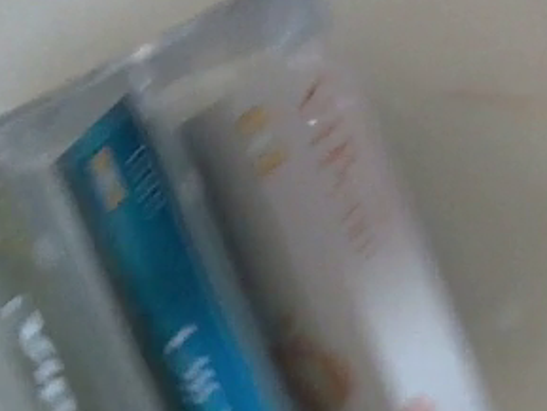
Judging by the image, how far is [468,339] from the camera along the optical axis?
178 mm

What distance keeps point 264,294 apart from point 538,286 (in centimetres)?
7.4

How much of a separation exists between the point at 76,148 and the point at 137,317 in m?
0.04

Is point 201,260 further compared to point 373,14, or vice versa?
point 373,14

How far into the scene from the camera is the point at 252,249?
137mm

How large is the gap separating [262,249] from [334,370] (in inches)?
1.00

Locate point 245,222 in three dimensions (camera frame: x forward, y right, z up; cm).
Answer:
(13.7, -0.5, -0.3)

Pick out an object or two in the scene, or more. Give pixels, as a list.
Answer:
- box [281, 0]

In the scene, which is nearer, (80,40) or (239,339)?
(239,339)

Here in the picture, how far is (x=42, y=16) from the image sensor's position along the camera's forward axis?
0.635 feet

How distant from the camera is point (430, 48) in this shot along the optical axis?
17.3cm

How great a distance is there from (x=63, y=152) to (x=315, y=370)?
6.5cm

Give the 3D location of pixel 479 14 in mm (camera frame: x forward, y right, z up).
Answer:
(170, 48, 45)

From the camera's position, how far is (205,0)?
0.18 meters

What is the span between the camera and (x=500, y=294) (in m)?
0.17

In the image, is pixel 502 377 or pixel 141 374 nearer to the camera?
pixel 141 374

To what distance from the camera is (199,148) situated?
14.0cm

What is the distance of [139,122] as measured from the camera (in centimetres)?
13.7
